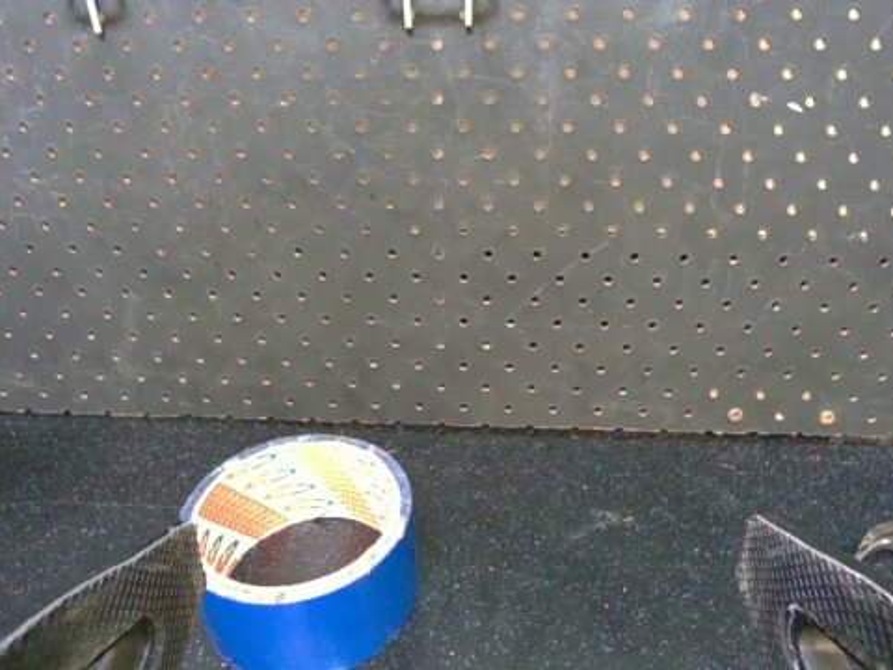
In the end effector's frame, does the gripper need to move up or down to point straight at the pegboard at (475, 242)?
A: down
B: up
A: down
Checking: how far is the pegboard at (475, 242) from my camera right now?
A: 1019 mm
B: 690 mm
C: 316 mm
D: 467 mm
C: 316 mm
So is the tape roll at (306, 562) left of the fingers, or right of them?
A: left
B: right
A: left
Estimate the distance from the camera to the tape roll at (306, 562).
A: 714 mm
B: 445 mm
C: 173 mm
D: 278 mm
D: 278 mm
